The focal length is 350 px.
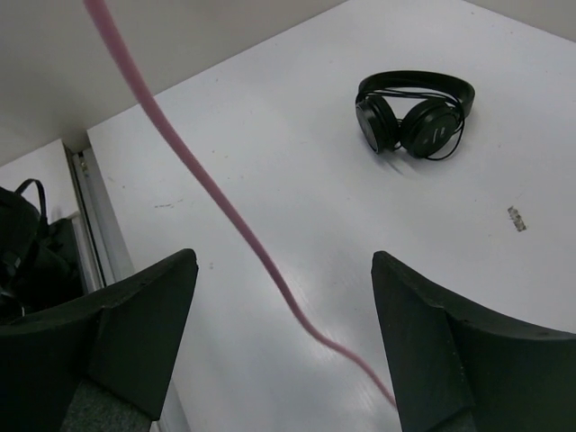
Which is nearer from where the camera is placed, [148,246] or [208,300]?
[208,300]

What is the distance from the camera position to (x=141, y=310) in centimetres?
9.7

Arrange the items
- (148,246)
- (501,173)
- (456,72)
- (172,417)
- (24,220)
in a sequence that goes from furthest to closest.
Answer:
(456,72)
(148,246)
(501,173)
(24,220)
(172,417)

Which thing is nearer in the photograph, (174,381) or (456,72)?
(174,381)

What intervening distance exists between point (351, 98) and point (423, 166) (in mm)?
168

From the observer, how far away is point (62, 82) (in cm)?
54.8

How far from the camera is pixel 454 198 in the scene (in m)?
0.402

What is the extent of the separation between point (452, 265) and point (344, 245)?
0.368 ft

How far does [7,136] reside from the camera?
1.828 ft

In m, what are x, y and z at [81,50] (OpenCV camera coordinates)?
(-0.329, -0.250, 0.536)

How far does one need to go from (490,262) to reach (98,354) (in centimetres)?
36.3

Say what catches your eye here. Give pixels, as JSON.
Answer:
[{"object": "thin pink cable", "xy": [202, 175]}]

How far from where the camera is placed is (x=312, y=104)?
1.776ft

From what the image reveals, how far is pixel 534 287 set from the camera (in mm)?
330

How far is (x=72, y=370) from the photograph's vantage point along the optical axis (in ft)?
0.224

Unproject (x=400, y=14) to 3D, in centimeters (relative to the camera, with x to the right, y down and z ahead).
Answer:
(19.3, -36.7, 64.7)

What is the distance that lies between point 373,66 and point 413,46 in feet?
0.267

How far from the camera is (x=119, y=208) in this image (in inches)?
19.18
